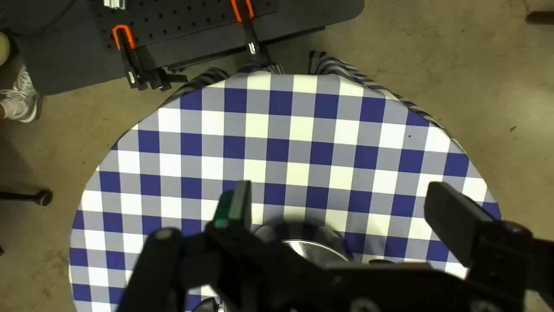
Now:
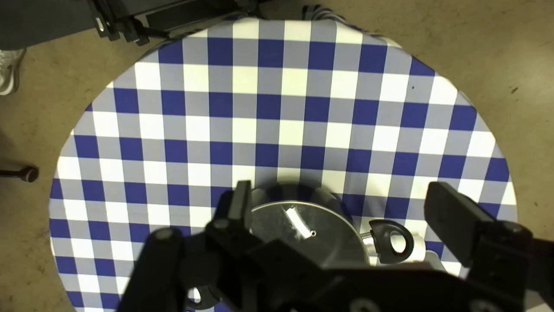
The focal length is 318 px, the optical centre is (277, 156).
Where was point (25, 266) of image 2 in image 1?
[32, 288]
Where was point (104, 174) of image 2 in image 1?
[123, 207]
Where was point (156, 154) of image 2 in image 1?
[172, 191]
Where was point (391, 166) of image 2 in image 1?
[390, 207]
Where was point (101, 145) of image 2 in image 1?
[123, 181]
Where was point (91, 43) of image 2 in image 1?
hidden
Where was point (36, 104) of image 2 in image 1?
[55, 132]
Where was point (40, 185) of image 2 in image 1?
[55, 210]
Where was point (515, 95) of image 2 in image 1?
[513, 133]
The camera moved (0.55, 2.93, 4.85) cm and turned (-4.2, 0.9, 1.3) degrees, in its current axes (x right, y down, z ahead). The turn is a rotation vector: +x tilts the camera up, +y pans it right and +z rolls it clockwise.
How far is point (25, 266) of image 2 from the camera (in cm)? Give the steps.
In image 1: (32, 288)
Lens distortion: small
With the camera's turn undone = (32, 288) rotated by (4.2, -0.9, -1.3) degrees = (34, 268)
Parallax in x = 34 - 25 = 9 px, too small to triangulate
Depth by eye ~ 160.9 cm
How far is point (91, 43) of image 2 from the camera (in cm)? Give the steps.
In image 1: hidden, so can't triangulate
Depth by eye ~ 123.6 cm
